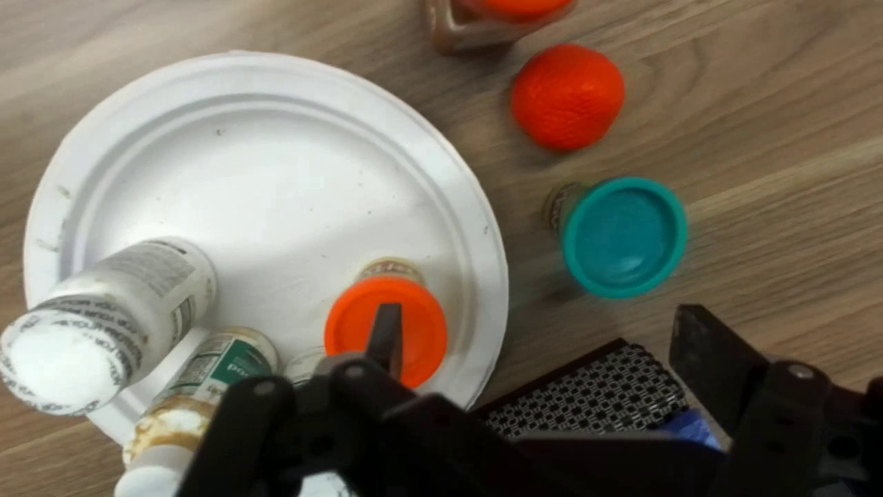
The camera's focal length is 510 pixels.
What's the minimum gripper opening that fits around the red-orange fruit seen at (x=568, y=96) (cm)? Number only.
4.4
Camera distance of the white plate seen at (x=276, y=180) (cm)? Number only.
23.8
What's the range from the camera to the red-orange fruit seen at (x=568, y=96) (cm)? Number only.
19.5
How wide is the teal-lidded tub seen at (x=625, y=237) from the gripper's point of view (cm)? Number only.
5.1
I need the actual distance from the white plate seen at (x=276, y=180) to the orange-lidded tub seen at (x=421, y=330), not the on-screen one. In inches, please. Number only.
3.9
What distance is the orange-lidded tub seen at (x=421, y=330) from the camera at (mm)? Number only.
209
